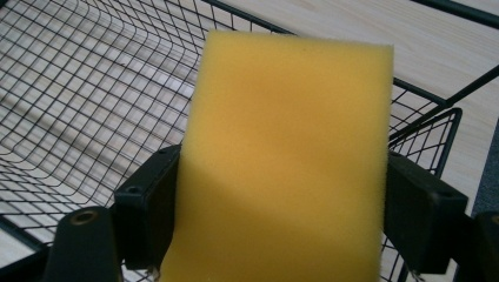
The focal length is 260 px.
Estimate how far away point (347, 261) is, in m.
0.08
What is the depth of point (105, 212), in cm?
6.5
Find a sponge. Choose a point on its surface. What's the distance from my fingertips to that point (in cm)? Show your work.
Where the fingertips would meet: pixel (269, 160), depth ≈ 11.2 cm
Sponge: pixel (288, 146), depth ≈ 8.2 cm
Forward = object depth - fingertip depth = 8.2 - 11.2 = -3.0 cm
Right of the fingertips ≈ 0.4 cm
Down from the fingertips ≈ -0.7 cm
Distance = √(forward² + right² + down²) = √((-3.0)² + 0.4² + (-0.7)²) = 3.1 cm
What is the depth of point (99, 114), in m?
0.21
